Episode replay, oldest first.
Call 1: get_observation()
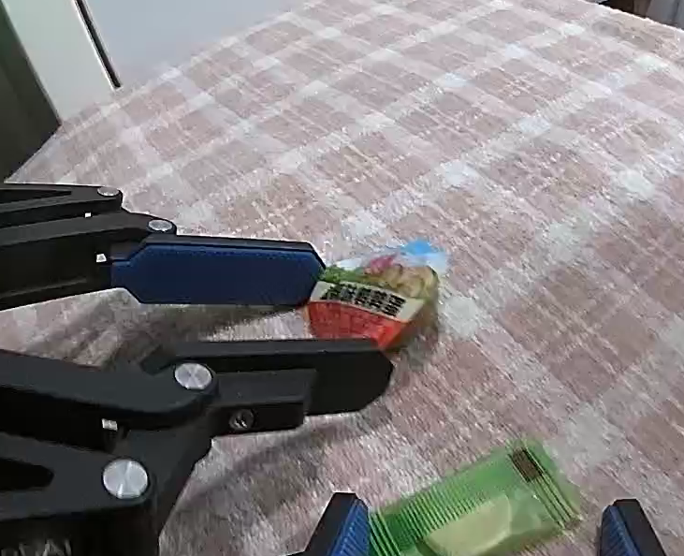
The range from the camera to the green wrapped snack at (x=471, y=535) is 11.3 centimeters.
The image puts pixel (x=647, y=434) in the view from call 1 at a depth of 11.8 centimeters.
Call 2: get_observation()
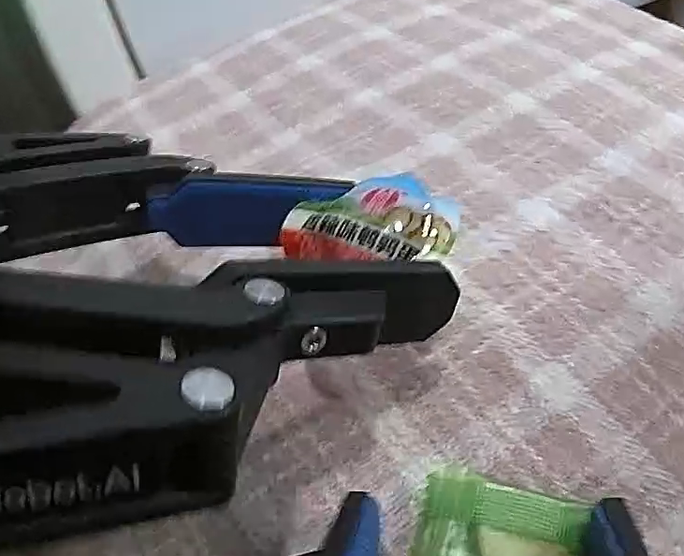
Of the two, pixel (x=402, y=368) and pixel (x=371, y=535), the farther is pixel (x=402, y=368).
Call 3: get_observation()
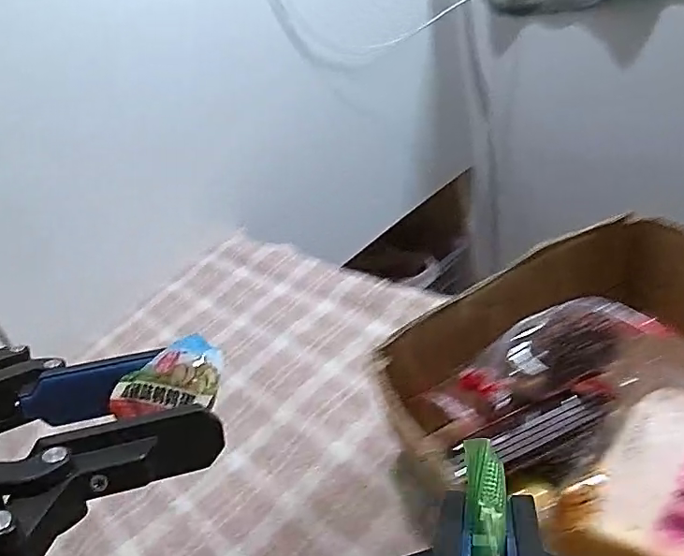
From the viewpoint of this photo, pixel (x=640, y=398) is 19.5 centimeters away.
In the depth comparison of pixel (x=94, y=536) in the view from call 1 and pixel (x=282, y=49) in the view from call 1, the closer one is pixel (x=94, y=536) in the view from call 1.
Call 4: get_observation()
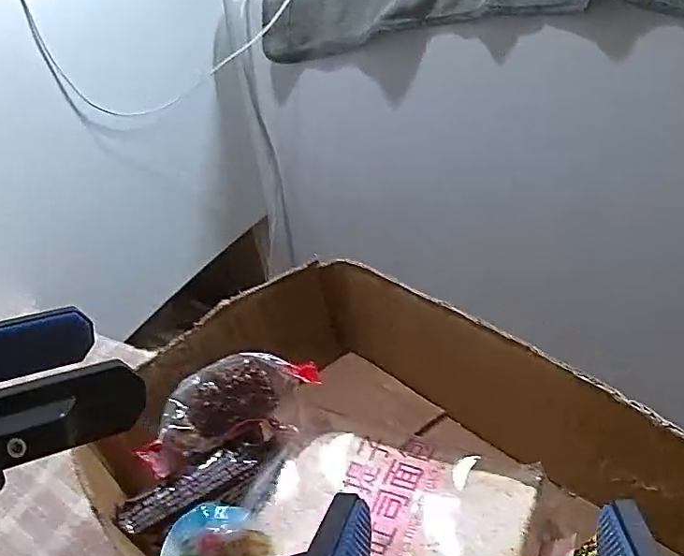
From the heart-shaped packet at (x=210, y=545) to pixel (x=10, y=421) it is 8.8 centimeters.
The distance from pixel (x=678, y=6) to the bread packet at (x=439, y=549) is 51.5 centimeters.
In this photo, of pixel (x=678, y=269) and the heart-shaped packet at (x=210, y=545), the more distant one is pixel (x=678, y=269).
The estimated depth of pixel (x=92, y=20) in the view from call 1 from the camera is 30.3 centimeters.
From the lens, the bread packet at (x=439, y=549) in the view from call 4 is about 17.8 centimeters away.
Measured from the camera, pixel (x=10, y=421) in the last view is 11.8 centimeters away.
